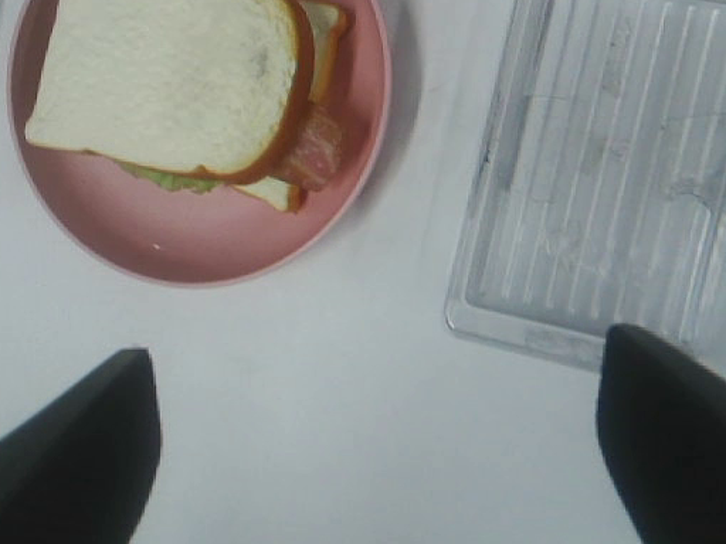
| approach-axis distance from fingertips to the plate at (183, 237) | 25.8 cm. |
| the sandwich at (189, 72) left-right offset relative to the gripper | Left 8.0 cm. |
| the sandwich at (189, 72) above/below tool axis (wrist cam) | Up 1.7 cm. |
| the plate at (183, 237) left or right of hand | Left. |
